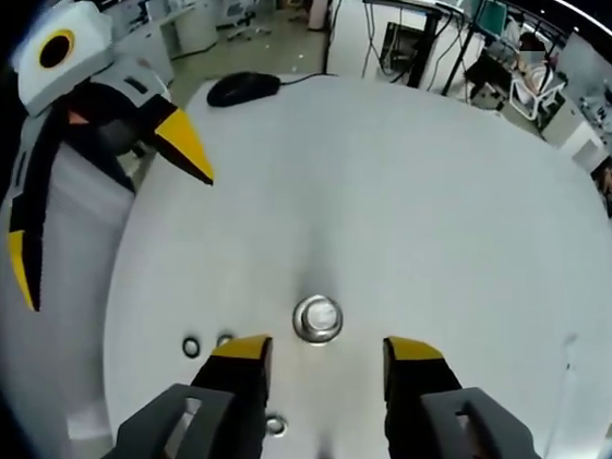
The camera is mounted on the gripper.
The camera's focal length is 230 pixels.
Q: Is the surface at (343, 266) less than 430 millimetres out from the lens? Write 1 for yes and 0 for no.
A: 1
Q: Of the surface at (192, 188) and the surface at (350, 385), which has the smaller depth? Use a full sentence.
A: Comparing the surface at (192, 188) and the surface at (350, 385), the smaller distance from the camera belongs to the surface at (350, 385).
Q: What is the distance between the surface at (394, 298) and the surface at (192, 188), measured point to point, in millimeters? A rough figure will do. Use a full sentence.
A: distance from the surface at (394, 298) to the surface at (192, 188) is roughly 229 millimetres
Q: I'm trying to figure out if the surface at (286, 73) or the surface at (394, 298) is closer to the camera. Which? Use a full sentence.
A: Looking at the surface at (286, 73) and the surface at (394, 298), what sits nearer the lens is the surface at (394, 298).
